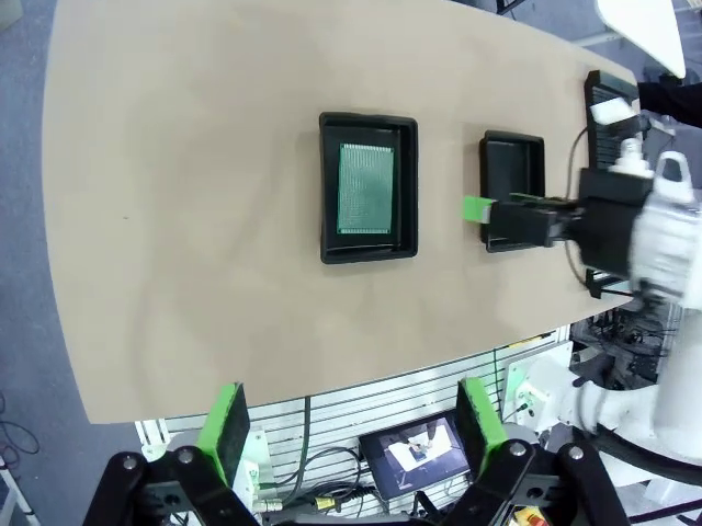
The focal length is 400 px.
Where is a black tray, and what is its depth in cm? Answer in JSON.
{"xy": [391, 205], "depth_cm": 54.4}
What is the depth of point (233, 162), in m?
0.46
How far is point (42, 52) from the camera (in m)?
0.91
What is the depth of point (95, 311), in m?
0.42
